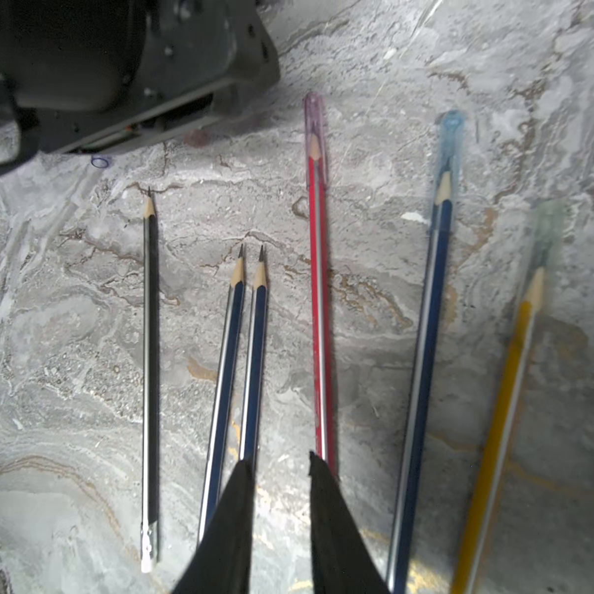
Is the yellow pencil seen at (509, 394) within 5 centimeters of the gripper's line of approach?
No
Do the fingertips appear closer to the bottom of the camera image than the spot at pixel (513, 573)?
No
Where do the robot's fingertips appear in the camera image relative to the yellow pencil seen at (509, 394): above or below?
Below
